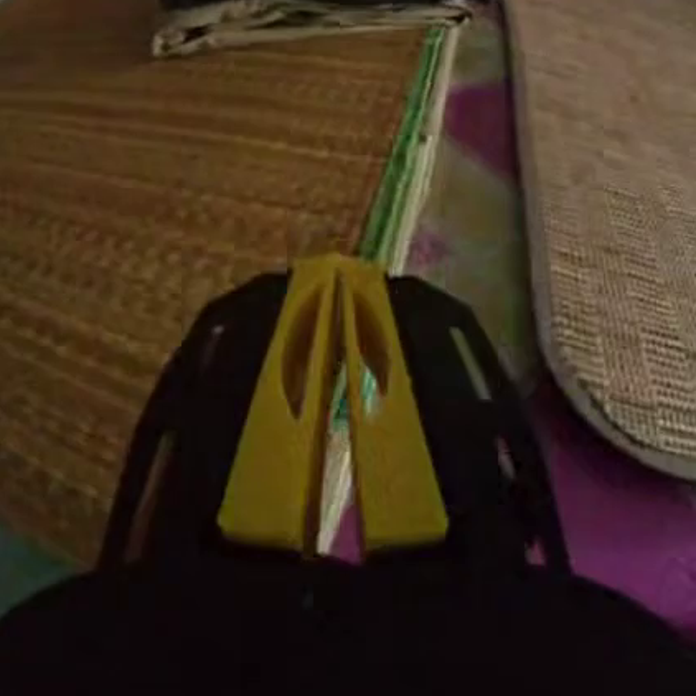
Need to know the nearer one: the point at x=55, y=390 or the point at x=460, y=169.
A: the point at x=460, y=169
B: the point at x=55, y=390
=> B
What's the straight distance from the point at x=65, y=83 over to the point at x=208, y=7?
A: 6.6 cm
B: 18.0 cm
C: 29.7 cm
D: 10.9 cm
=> B
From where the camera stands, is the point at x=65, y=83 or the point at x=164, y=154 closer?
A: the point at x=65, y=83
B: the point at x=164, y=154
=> B
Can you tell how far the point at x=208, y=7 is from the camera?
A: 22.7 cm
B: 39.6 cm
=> B
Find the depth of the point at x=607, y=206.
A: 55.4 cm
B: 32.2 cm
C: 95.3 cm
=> B
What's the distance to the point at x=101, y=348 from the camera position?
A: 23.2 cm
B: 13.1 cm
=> A
